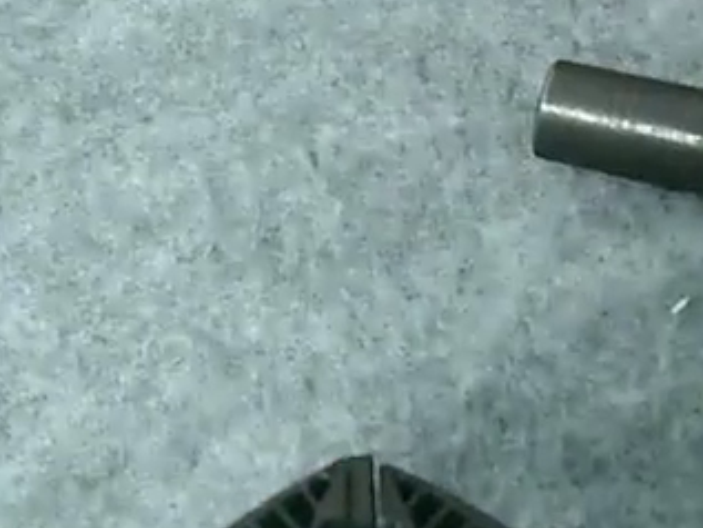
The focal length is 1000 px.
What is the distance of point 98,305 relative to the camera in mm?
195

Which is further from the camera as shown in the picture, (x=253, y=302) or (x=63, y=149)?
(x=63, y=149)

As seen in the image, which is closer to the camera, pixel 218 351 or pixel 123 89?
pixel 218 351

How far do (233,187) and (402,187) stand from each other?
0.03 metres

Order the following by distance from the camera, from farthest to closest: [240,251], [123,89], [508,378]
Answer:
[123,89], [240,251], [508,378]

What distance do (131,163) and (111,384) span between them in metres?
0.05

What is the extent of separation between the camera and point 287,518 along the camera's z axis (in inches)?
4.38

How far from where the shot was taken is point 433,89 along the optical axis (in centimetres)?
19.9

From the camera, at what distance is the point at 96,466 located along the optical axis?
0.18m

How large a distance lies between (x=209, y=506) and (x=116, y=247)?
0.184 ft

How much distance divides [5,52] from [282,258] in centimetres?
8.3

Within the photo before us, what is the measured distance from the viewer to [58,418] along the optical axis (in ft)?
0.61

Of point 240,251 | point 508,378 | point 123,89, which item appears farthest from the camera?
point 123,89

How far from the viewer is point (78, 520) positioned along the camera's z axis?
17.8 centimetres

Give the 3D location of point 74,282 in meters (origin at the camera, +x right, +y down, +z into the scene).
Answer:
(-0.053, 0.004, 0.198)

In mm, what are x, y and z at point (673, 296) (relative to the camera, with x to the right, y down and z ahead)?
(56, 6, 171)

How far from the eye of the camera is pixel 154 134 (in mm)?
209

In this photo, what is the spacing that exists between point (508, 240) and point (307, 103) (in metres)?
0.05

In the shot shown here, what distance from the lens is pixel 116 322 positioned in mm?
193

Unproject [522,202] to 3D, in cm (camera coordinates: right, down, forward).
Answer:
(3.2, -1.1, 18.4)

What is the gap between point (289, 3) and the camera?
21.6 cm

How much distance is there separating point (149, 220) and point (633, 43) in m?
0.10

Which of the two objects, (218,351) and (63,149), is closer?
(218,351)
